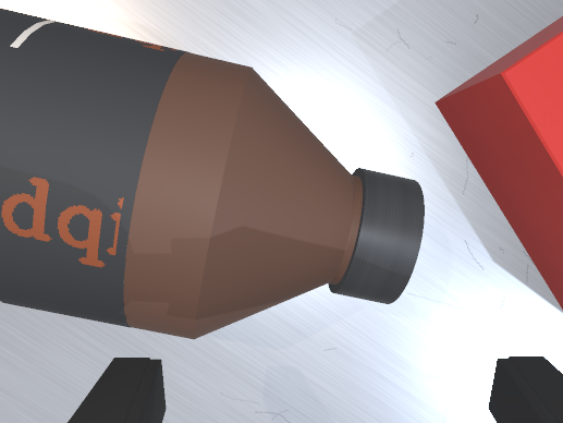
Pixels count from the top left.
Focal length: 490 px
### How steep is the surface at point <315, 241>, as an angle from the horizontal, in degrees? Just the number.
34

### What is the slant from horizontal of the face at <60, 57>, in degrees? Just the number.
42

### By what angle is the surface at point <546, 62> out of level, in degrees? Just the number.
0

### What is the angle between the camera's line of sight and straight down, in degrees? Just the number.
5

